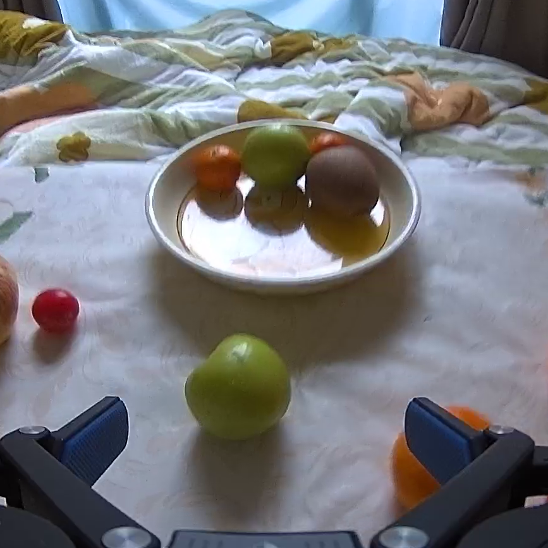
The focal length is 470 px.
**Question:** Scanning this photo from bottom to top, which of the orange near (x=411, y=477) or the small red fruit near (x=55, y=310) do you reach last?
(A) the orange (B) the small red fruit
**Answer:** (B)

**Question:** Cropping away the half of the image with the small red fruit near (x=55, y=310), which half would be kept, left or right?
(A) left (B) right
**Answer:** (B)

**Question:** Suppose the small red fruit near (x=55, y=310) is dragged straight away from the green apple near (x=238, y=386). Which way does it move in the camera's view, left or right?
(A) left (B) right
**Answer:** (A)

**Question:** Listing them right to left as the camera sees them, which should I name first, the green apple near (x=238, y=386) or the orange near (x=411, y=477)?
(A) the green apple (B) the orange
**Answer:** (B)

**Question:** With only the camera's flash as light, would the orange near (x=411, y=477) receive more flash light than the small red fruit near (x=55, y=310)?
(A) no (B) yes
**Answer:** (B)

